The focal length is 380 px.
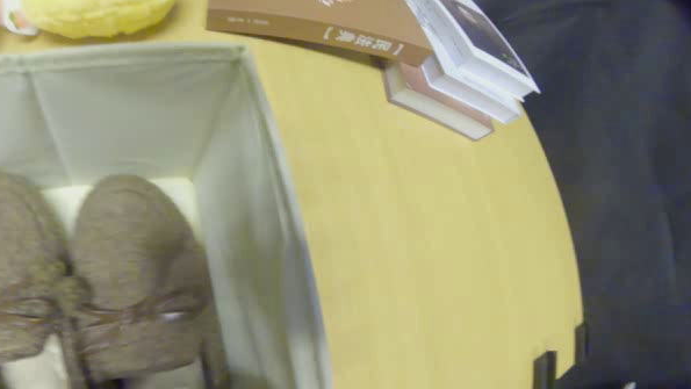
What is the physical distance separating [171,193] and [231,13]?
24.7cm

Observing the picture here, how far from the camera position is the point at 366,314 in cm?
32.0

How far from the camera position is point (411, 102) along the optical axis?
0.475 meters

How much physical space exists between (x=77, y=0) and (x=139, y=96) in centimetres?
20.1

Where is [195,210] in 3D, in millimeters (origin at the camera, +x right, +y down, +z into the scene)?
(-112, 12, 270)

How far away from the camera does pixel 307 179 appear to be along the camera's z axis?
0.348m

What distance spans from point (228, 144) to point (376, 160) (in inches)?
9.43

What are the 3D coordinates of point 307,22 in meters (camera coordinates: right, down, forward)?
(-0.025, -0.222, 0.388)

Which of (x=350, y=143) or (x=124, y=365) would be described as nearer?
(x=124, y=365)

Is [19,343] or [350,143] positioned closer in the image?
[19,343]

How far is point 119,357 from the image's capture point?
0.171m

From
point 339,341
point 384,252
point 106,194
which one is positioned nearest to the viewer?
point 106,194

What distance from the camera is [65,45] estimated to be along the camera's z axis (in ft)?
0.931

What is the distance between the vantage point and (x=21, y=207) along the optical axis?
0.568ft

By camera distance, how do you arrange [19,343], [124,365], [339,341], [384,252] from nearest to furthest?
[19,343] < [124,365] < [339,341] < [384,252]

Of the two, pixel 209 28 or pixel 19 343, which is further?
pixel 209 28

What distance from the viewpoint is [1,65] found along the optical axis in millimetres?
105

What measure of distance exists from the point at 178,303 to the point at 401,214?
0.834 feet

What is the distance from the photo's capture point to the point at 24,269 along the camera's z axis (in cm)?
15.8

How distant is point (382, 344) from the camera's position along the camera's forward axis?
0.317m

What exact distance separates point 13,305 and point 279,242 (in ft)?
0.529

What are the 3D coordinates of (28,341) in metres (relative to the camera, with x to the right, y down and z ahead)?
(-0.168, 0.088, 0.137)

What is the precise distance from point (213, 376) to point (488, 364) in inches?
12.94
